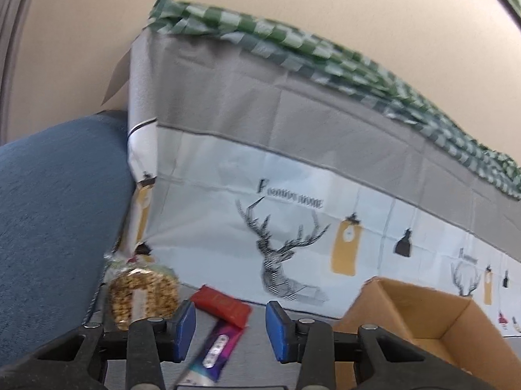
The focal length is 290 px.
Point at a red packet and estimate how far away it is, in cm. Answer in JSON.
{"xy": [221, 305], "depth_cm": 37.7}
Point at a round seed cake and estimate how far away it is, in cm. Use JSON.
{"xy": [141, 295], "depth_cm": 28.8}
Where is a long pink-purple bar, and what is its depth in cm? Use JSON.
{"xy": [217, 347], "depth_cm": 32.1}
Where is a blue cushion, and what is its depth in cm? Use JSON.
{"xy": [14, 227], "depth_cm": 15.8}
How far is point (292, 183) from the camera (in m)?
0.53
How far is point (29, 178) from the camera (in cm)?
20.2
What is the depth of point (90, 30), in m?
0.51
